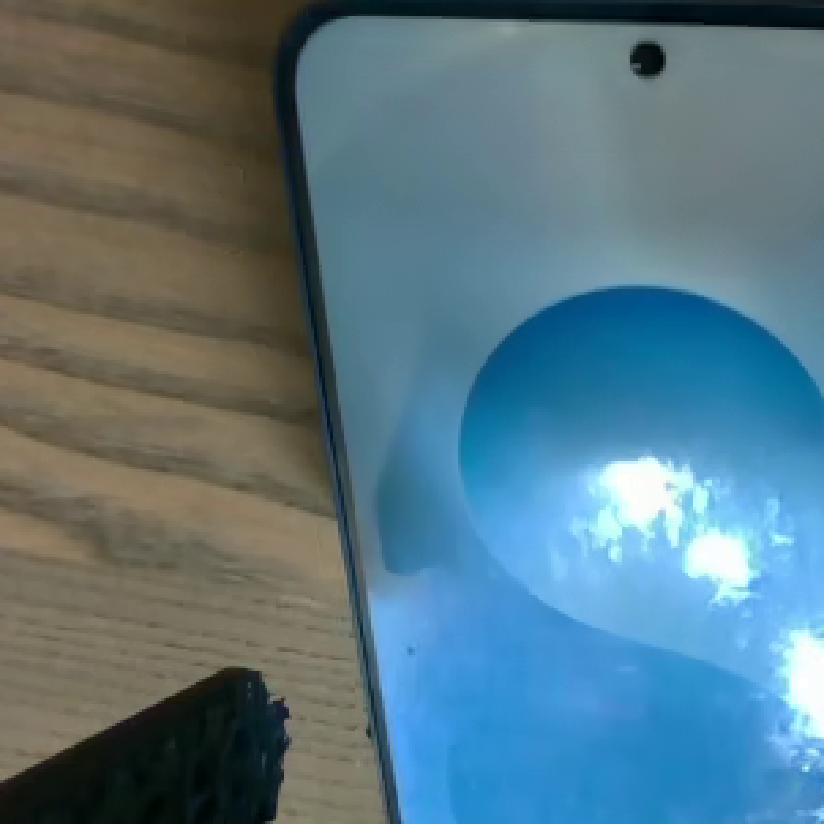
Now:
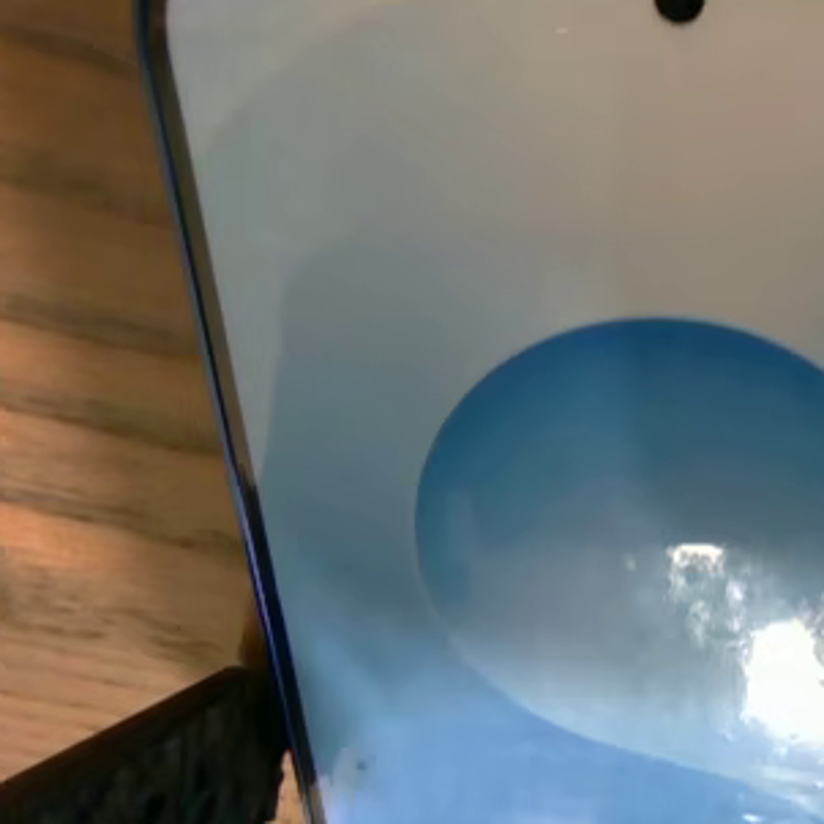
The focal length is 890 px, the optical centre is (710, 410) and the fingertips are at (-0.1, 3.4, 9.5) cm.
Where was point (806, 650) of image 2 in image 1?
[750, 549]
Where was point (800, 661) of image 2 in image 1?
[739, 557]
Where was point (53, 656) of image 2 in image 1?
[138, 584]
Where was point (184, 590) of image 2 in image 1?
[238, 525]
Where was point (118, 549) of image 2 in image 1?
[188, 493]
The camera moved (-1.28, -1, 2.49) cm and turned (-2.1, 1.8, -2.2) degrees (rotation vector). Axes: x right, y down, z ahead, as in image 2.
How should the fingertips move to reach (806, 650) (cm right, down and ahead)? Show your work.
Same point in image 1: (750, 549)
Lens distortion: small
With the camera's turn undone = (750, 549) rotated by (2.1, -1.8, 2.2) degrees = (717, 517)
Shift in y = 517 - 650 = -133 px
Pixels from centre = 517 - 410 = 107 px
Depth = (focal length × move down - pixels from centre × move ahead) / shift = (890 × (-1) - 107 × 2.49) / (-133) = (-890 - 266.43) / (-133) = -1156.43 / (-133) = 8.7 cm
Right of the camera = (x - centre x) × depth / focal length = (806 - 710) × 8.7 / 890 = 0.9 cm
Down from the camera = (y - centre y) × depth / focal length = (650 - 410) × 8.7 / 890 = 2.3 cm
Offset = (right, down, depth) - fingertips = (0.9, 2.3, 8.7) - (-0.1, 3.4, 9.5) = (1.0, -1.1, -0.8) cm
Between the fingers? maybe
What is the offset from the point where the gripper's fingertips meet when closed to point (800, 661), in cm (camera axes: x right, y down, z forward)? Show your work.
Same point in image 1: (739, 557)
Lens distortion: small
With the camera's turn undone = (739, 557) rotated by (2.1, -1.8, 2.2) degrees = (706, 524)
Shift in y = 524 - 661 = -137 px
Pixels from centre = 524 - 410 = 114 px
Depth = (focal length × move down - pixels from centre × move ahead) / shift = (890 × (-1) - 114 × 2.49) / (-137) = (-890 - 283.86) / (-137) = -1173.86 / (-137) = 8.6 cm
Right of the camera = (x - centre x) × depth / focal length = (800 - 710) × 8.6 / 890 = 0.9 cm
Down from the camera = (y - centre y) × depth / focal length = (661 - 410) × 8.6 / 890 = 2.4 cm
Offset = (right, down, depth) - fingertips = (0.9, 2.4, 8.6) - (-0.1, 3.4, 9.5) = (1.0, -1.0, -0.9) cm
Between the fingers? maybe
